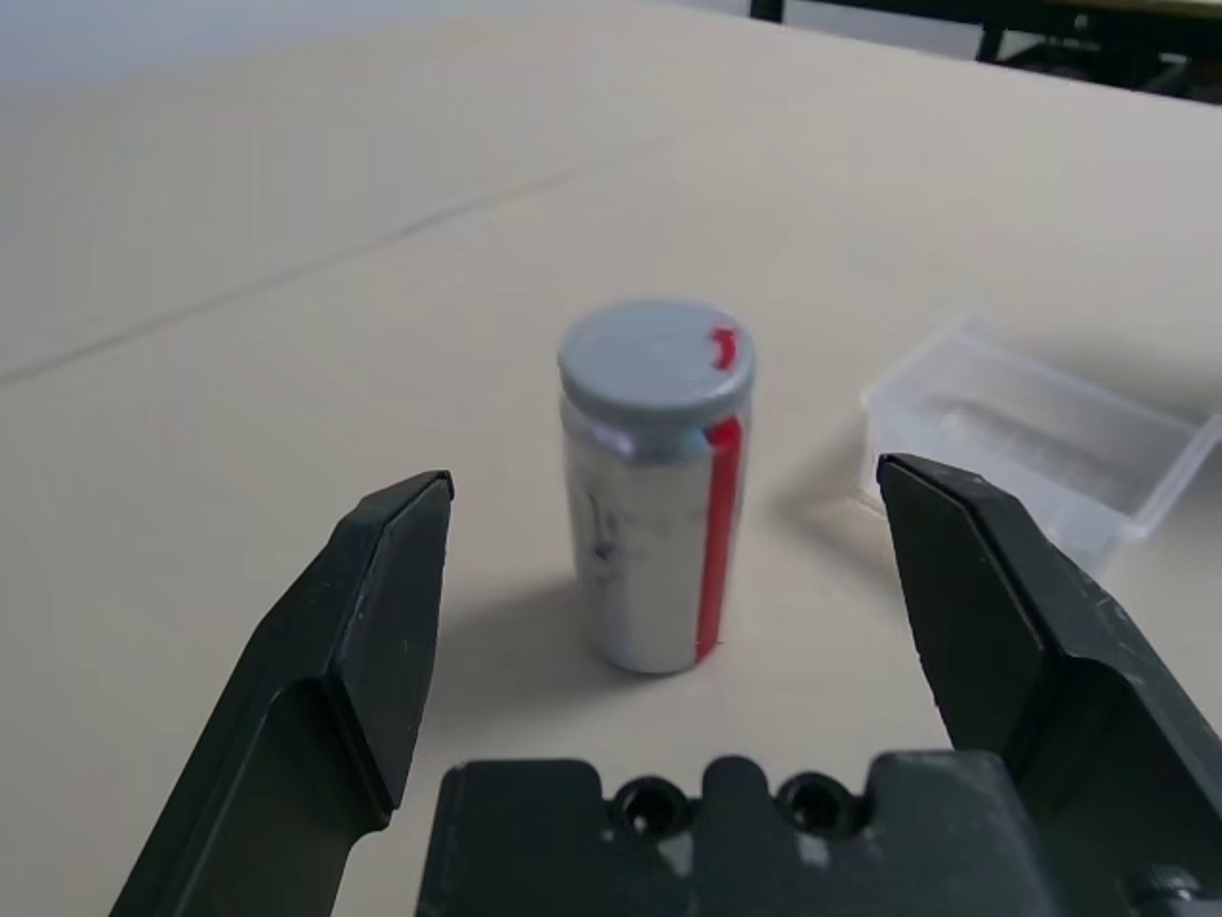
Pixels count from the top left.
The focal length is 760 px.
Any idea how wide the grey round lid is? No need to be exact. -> About 46 millimetres.
